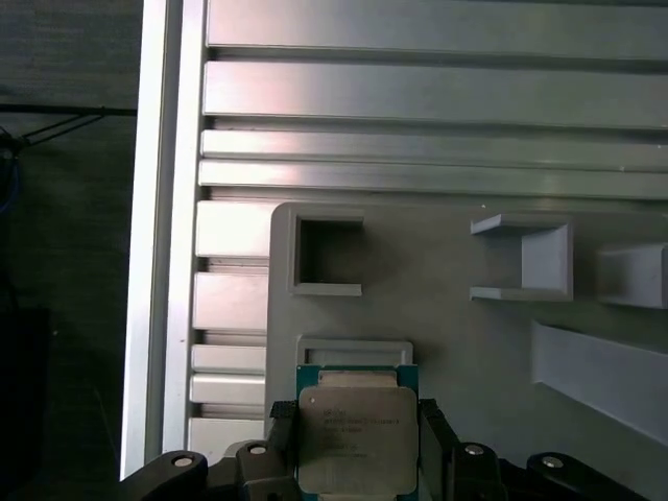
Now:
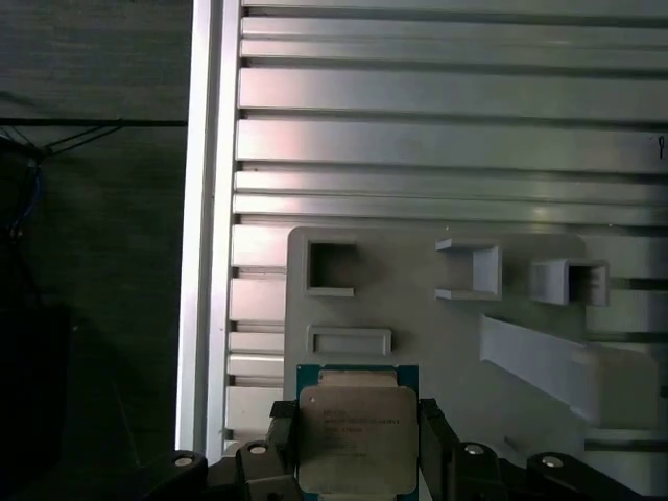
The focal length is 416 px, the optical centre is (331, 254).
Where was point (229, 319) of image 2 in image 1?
[192, 328]
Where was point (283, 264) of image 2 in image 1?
[265, 253]
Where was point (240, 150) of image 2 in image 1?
[209, 102]
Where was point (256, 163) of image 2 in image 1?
[229, 119]
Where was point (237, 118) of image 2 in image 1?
[205, 59]
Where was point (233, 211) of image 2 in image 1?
[199, 183]
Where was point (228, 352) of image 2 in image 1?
[191, 371]
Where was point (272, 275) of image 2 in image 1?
[251, 268]
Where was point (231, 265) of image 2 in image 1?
[196, 255]
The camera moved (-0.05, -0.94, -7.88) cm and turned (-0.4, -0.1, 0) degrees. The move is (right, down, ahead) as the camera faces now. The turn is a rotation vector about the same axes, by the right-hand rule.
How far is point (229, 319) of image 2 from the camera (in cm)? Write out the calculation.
In image 1: (192, 328)
Lens distortion: small
Corrected for the turn = (192, 328) rotated by (0.4, 0.1, 0) degrees = (193, 325)
Shift in x = 193 - 229 = -36 px
Pixels from centre = 193 - 331 = -138 px
Depth = (focal length * move right - pixels from centre * move ahead) / shift = (416 * (-0.05) - (-138) * (-7.88)) / (-36) = (-20.8 - 1087.44) / (-36) = -1108.24 / (-36) = 30.8 cm
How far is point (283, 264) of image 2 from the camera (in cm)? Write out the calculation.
In image 1: (265, 253)
Lens distortion: small
Corrected for the turn = (265, 253) rotated by (0.4, 0.1, 0) degrees = (266, 250)
Shift in x = 266 - 283 = -17 px
Pixels from centre = 266 - 331 = -65 px
Depth = (focal length * move right - pixels from centre * move ahead) / shift = (416 * (-0.05) - (-65) * (-7.88)) / (-17) = (-20.8 - 512.2) / (-17) = -533 / (-17) = 31.4 cm
